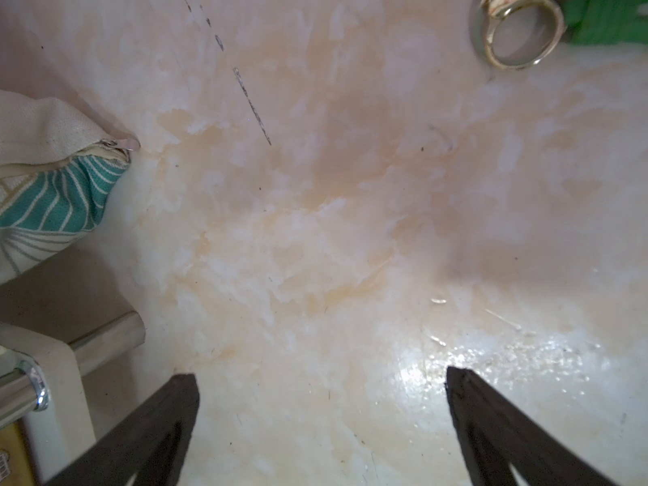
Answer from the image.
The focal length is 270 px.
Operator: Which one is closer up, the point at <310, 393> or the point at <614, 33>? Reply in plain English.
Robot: Going with the point at <614, 33>.
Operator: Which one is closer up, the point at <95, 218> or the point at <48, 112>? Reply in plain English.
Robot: Going with the point at <48, 112>.
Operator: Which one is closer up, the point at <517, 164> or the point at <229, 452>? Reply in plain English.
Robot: Going with the point at <517, 164>.
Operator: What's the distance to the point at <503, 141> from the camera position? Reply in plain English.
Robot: 11.1cm.
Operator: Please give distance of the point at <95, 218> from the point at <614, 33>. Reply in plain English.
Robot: I'd say 29.8cm.
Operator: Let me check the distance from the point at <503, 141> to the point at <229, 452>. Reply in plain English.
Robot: Best guess: 26.3cm.
